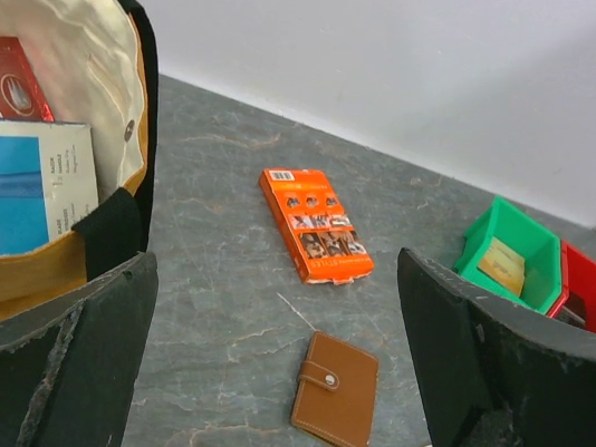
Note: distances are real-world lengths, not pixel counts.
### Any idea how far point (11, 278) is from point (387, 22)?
about 0.644 m

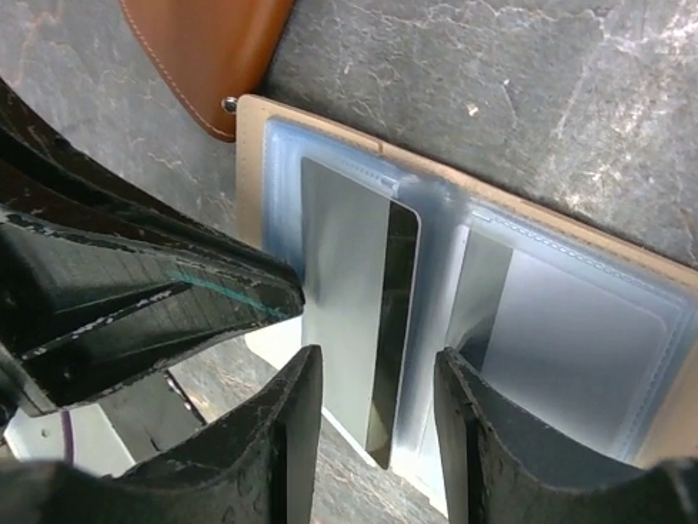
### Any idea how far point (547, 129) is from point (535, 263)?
about 0.030 m

